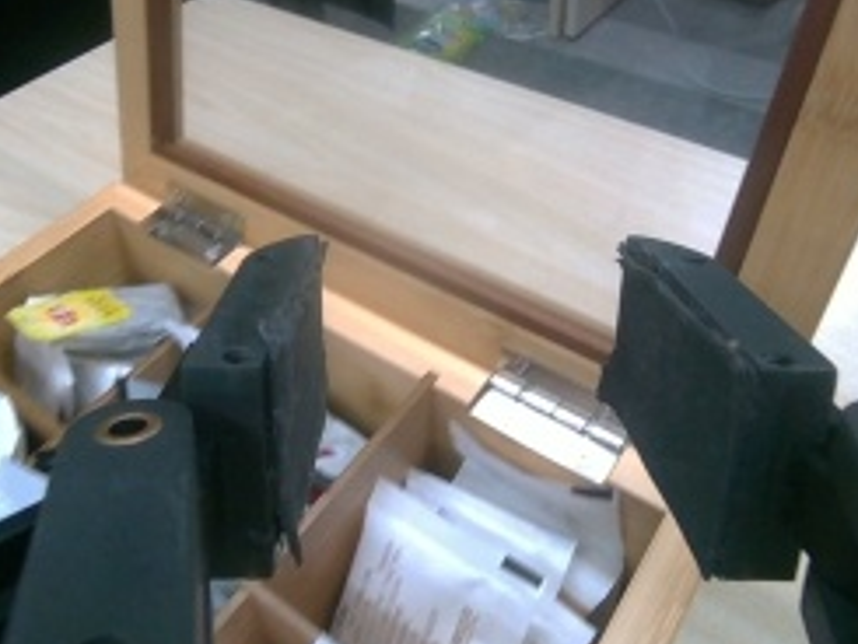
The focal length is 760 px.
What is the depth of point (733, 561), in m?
0.076
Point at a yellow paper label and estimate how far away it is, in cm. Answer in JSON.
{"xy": [75, 313], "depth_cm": 24.1}
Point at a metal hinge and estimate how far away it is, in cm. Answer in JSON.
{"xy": [534, 407], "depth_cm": 19.8}
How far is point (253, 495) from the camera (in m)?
0.074
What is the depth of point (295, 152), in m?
0.242
